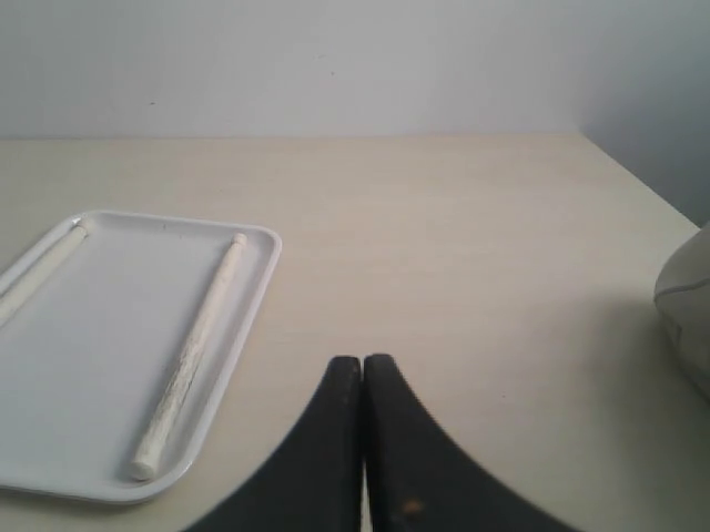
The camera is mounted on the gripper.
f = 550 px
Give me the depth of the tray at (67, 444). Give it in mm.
about 303mm
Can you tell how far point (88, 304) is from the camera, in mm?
about 400mm
